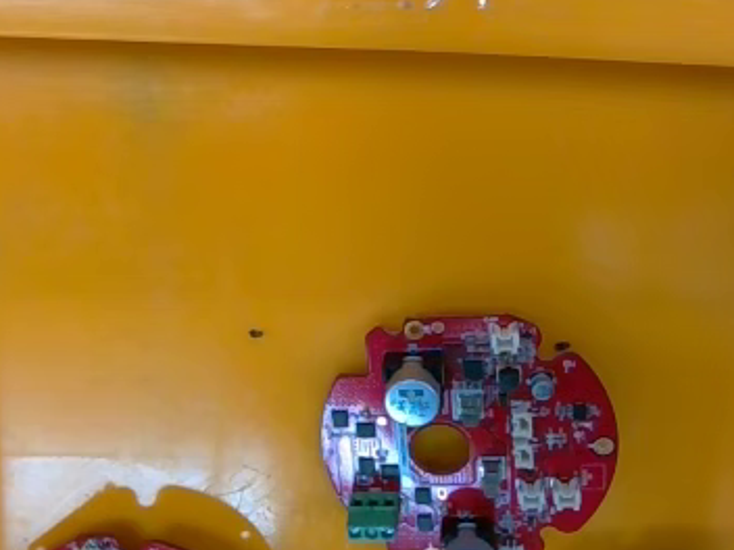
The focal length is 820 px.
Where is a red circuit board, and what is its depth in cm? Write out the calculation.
Position in the image: (557, 444)
Edge pixels: (322, 443), (616, 443)
Apparent span = 616 - 322 = 294 px
Physical span: about 9.1 cm
Depth = focal length * physical span / apparent span = 820 * 9.1 / 294 = 25.4 cm
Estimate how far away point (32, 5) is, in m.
0.15
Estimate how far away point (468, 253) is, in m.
0.24
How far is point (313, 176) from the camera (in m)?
0.23
